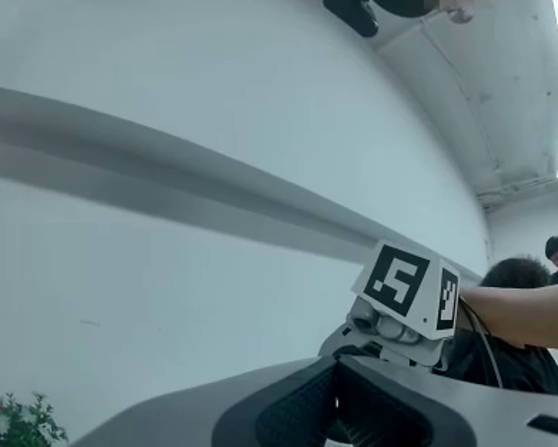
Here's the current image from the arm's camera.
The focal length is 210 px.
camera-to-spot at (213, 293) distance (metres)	0.61
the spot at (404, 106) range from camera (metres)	1.54
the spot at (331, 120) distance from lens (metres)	0.88
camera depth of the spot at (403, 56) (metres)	1.52
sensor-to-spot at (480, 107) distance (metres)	1.73
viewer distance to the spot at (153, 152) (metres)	0.58
